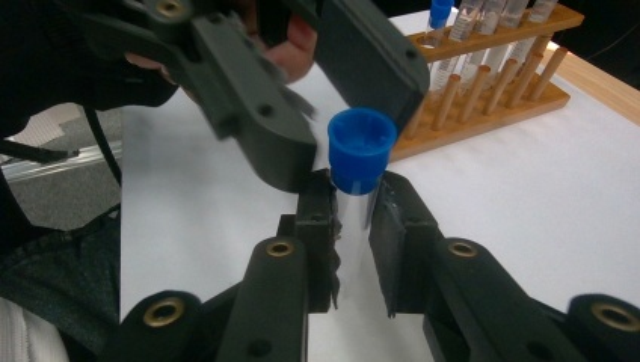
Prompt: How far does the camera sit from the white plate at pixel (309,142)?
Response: I can't tell, because I don't see any white plate.

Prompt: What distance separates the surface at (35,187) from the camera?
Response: 116.4cm

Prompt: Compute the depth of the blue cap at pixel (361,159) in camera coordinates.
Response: 6.7cm

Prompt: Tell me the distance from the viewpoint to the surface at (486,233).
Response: 25.7cm

